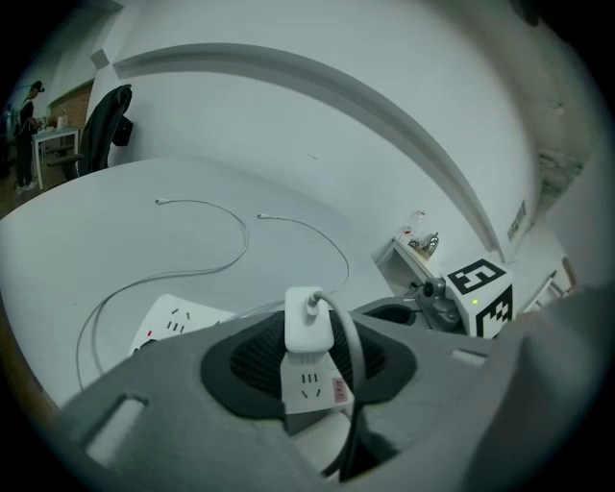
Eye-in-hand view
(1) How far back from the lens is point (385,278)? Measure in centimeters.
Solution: It's roughly 135.1 cm from the lens.
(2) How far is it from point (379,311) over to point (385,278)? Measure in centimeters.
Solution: I get 142.3 cm.
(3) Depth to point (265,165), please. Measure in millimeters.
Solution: 881 mm, roughly.
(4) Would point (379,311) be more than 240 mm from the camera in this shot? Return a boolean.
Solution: false
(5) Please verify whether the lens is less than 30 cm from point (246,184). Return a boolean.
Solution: false
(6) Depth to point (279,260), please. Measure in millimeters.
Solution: Roughly 287 mm.
